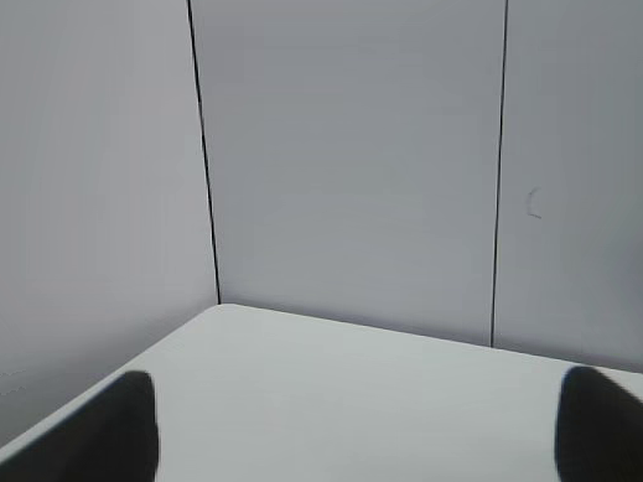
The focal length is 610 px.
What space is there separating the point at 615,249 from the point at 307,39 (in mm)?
407

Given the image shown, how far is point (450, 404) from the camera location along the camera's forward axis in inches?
23.58

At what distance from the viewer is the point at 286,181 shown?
766 millimetres

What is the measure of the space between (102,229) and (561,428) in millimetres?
646

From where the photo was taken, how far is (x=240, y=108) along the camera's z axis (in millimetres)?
761

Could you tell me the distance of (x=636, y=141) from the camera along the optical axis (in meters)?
0.588

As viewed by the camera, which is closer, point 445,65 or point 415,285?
point 445,65

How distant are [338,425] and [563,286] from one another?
0.953 feet

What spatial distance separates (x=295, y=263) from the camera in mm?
797

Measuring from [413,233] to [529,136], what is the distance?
0.562 feet

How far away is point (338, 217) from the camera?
75.1 cm

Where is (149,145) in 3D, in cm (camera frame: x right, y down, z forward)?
(-20.3, -11.3, 72.8)

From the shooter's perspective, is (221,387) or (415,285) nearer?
(221,387)

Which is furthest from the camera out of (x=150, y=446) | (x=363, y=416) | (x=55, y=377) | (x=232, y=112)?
(x=232, y=112)

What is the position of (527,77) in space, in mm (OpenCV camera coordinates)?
(208, -166, 611)

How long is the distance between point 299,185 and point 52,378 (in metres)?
0.349

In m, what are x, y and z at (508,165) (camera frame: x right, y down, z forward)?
(0.201, -0.081, 0.648)

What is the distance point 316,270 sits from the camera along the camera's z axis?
2.582 feet

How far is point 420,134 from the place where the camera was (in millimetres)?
677

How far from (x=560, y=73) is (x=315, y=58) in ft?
0.881

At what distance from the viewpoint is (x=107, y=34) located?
0.662m

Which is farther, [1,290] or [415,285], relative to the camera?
[415,285]

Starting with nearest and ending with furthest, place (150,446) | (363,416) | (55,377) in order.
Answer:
(150,446)
(363,416)
(55,377)
